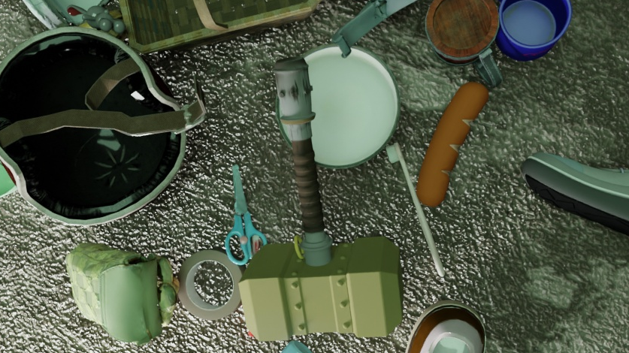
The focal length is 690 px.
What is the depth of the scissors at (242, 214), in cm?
91.5
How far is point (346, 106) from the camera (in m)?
0.832
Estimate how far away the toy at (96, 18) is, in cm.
85.8
